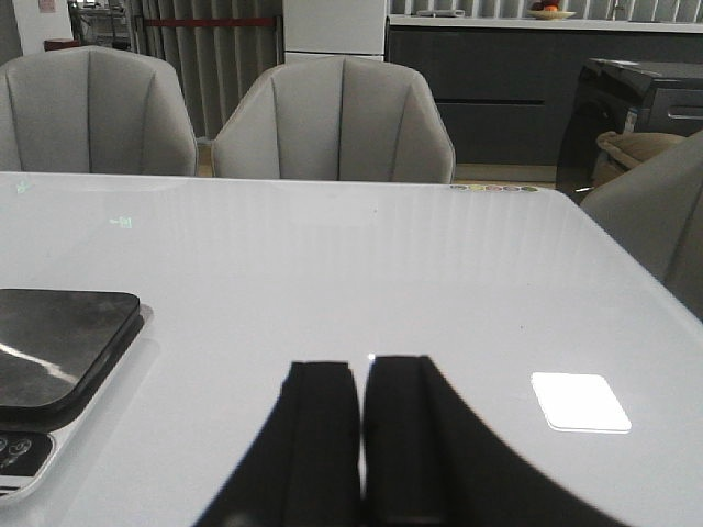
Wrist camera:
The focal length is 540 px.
How much distance separates the camera from the surface at [386, 120]?
Roughly 1113 mm from the viewpoint.
What's the depth to the surface at [266, 348]?
454 mm or so.
How much distance lies between the surface at [266, 348] and the surface at [345, 58], point to point?
Around 877 mm, point to point.
